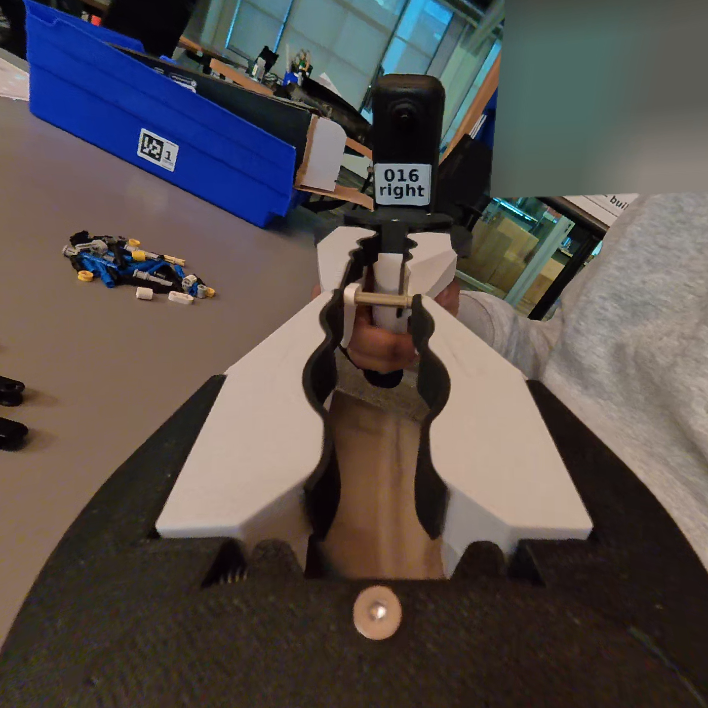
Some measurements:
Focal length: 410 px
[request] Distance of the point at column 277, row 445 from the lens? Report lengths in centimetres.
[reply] ~7.9 centimetres.
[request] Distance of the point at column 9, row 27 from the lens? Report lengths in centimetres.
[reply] ~202.3 centimetres.
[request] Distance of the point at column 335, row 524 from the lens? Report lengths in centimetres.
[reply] ~20.7 centimetres.
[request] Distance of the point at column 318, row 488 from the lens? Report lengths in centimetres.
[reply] ~7.3 centimetres.
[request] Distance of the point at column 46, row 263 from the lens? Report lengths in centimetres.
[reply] ~26.4 centimetres.
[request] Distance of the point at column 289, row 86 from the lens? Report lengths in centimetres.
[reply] ~153.0 centimetres.
